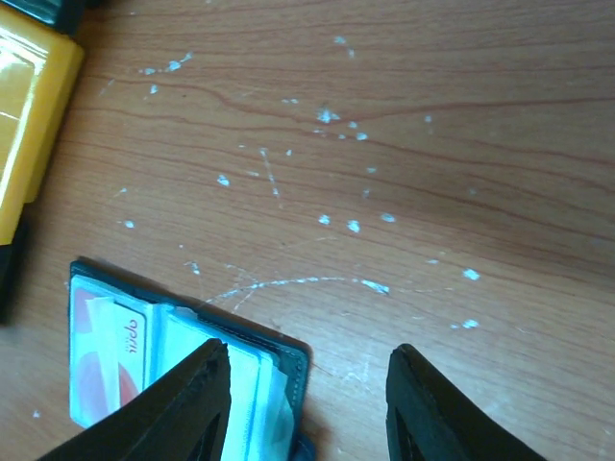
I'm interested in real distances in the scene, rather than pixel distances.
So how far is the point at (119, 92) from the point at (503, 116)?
17.9 centimeters
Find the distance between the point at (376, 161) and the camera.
13.9 centimeters
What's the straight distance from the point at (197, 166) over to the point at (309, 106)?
6.3 centimeters
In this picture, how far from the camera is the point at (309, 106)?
14.8 centimeters
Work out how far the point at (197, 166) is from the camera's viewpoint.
17.6 centimeters
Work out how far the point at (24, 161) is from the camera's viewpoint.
20.0 centimeters
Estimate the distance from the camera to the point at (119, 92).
19.2 centimeters
